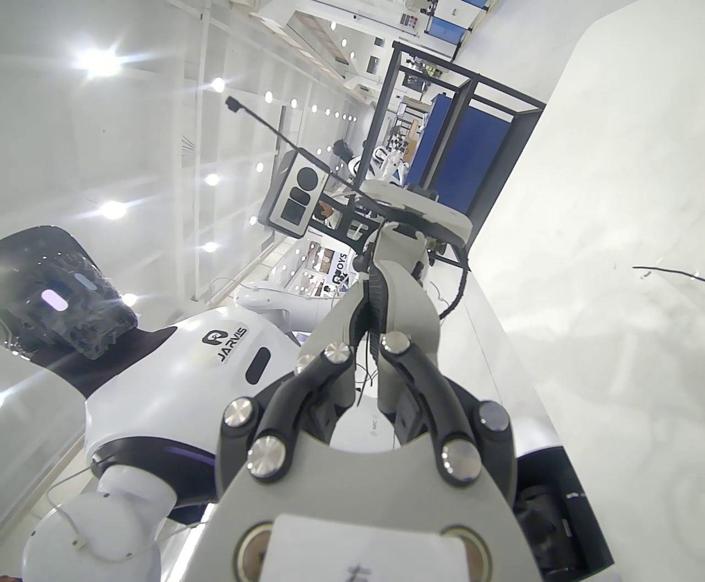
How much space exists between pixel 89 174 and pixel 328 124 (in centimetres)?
477.9

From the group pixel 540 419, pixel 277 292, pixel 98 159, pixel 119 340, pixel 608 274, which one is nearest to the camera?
pixel 608 274

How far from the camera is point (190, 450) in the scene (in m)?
0.315

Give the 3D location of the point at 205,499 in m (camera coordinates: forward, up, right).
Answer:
(0.346, -0.300, -0.202)

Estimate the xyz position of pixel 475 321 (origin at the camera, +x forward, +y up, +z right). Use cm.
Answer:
(179.7, -26.5, 84.7)

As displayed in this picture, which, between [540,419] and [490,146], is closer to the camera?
[540,419]

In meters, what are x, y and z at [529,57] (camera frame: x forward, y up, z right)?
(2.113, 1.952, 1.545)

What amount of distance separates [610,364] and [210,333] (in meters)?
0.530

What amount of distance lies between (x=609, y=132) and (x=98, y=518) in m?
0.839

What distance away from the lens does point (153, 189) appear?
11.854ft

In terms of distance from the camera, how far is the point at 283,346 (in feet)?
1.578

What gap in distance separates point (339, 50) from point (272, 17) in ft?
6.552

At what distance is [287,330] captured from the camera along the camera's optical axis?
25.54 inches

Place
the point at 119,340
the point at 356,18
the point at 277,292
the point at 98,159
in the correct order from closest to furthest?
the point at 119,340 → the point at 277,292 → the point at 98,159 → the point at 356,18

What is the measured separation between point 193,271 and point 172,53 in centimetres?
330.0

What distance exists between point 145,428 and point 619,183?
0.702 metres

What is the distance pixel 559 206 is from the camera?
44.6 centimetres

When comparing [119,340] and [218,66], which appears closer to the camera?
[119,340]

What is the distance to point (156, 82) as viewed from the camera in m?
3.078

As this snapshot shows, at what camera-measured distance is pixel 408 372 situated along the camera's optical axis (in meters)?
0.080

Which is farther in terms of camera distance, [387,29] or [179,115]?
[387,29]

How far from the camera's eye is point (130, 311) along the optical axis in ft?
1.449

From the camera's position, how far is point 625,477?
0.730 ft
